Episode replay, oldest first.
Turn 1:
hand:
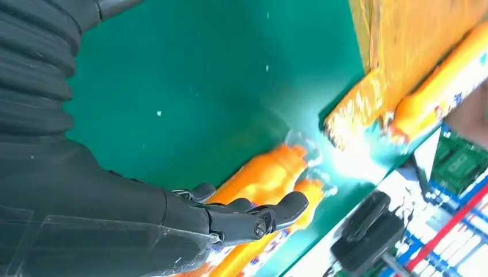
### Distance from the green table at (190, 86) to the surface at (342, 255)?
about 82 cm

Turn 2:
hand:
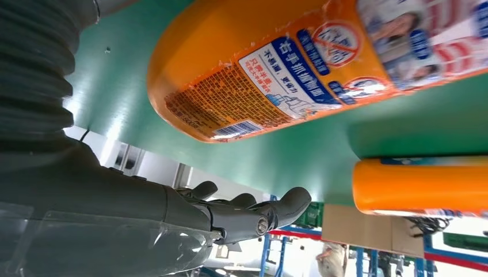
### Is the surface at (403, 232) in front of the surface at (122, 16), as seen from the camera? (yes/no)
no

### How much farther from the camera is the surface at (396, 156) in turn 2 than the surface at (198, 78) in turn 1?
5 cm

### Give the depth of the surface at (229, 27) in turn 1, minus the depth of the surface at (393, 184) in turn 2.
-5 cm

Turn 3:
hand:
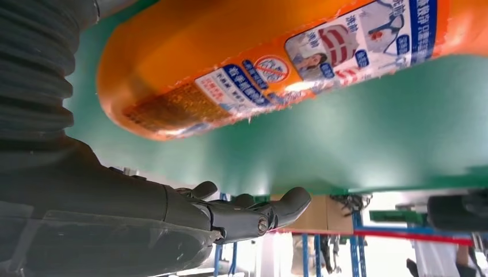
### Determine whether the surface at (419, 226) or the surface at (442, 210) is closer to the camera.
the surface at (442, 210)

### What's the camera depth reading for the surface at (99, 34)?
about 19 cm

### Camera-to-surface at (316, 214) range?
about 72 cm

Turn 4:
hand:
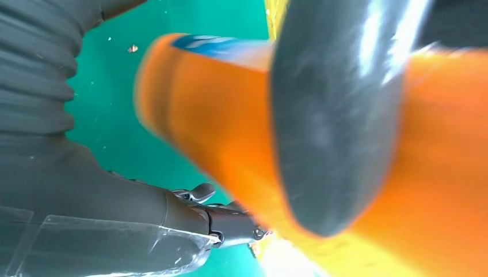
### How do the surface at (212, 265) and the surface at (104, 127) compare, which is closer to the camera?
the surface at (104, 127)

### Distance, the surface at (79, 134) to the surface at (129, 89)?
about 6 cm

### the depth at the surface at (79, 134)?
about 23 cm

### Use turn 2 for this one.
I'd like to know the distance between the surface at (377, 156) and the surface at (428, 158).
about 5 cm

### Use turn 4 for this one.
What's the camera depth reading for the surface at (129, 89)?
about 24 cm

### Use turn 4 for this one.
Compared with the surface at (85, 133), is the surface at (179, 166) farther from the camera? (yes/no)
yes

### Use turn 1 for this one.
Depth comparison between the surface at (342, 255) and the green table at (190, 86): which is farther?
the surface at (342, 255)

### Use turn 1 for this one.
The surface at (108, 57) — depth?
about 21 cm

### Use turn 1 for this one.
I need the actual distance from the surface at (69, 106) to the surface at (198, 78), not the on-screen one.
about 12 cm

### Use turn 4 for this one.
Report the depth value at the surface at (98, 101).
about 23 cm

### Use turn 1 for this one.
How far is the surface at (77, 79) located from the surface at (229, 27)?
about 14 cm

